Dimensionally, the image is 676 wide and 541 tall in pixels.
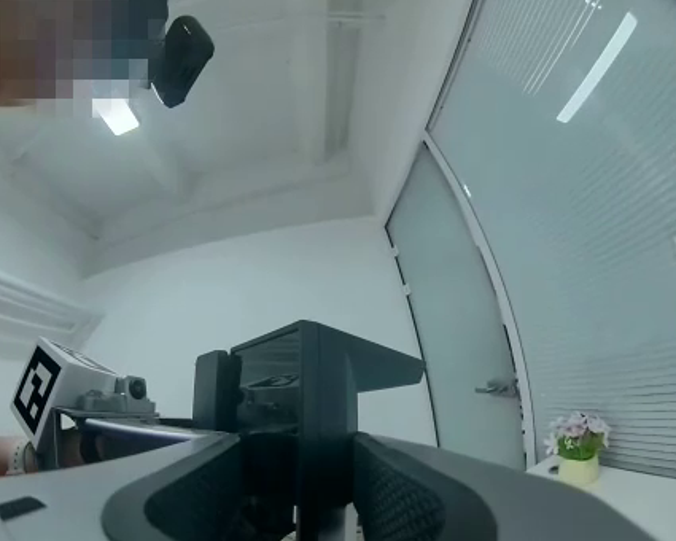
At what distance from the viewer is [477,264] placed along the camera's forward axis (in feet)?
3.625

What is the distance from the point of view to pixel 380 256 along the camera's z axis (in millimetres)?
2065

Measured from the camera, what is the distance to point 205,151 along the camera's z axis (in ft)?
7.213

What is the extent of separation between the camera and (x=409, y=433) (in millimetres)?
1517

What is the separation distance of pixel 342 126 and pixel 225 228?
5.394 feet

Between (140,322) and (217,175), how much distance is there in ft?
5.785

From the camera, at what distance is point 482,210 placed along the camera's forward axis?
1.042 meters

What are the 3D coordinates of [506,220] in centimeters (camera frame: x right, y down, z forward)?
(68.5, -21.9, 91.6)

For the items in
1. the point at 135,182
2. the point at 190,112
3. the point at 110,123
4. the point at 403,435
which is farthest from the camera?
the point at 135,182

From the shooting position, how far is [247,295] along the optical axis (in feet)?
6.011

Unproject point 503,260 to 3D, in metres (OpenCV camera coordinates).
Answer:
(0.698, -0.062, 0.955)

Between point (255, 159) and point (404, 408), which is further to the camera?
point (255, 159)

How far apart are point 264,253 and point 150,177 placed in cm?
161.8

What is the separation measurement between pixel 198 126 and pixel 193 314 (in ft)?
5.825

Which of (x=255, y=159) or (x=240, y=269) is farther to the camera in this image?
(x=255, y=159)

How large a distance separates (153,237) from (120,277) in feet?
1.790

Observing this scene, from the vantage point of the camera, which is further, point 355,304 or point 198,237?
point 198,237

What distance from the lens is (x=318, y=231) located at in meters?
2.130

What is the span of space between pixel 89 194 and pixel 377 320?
128.71 inches

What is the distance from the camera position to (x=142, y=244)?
6.740 feet

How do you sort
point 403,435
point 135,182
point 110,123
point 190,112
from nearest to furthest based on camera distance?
point 110,123 → point 403,435 → point 190,112 → point 135,182

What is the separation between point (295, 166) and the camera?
256.3 centimetres

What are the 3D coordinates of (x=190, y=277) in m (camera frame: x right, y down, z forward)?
(-1.283, 0.028, 1.857)
